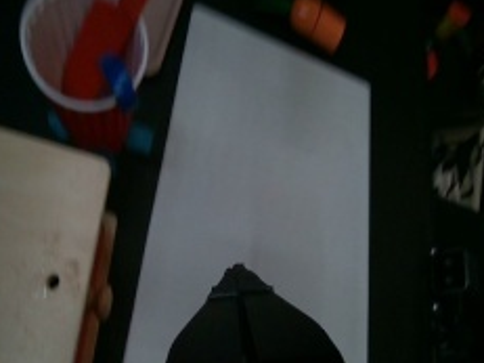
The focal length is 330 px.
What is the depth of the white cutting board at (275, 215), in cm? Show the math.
True span ≈ 25.5 cm
Endpoints: (158, 192), (368, 234)
Apparent span = √((368 − 158)² + (234 − 192)²) = 214 px
Depth = focal length × true span / apparent span = 330 × 25.5 / 214 = 39.3 cm
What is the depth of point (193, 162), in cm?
37.5
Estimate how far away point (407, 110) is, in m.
0.48
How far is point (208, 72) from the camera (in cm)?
41.2
